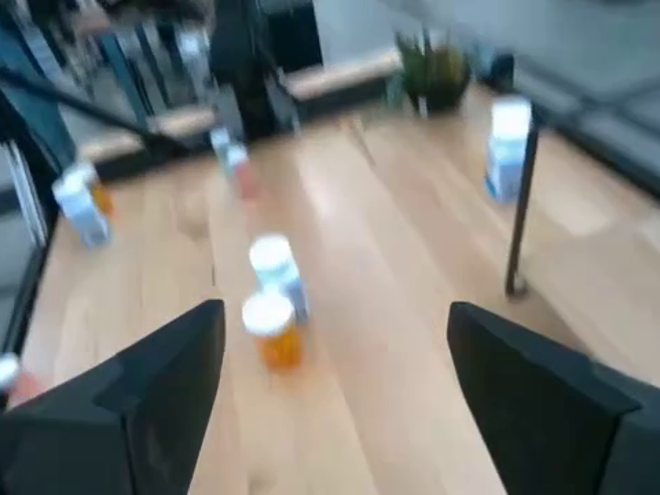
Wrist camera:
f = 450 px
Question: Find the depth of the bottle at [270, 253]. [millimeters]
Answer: 415 mm

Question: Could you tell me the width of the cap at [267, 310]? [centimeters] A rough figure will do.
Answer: 5 cm

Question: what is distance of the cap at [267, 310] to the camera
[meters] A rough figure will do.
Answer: 0.39 m

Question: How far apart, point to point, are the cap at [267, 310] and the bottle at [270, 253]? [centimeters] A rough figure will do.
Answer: 6 cm

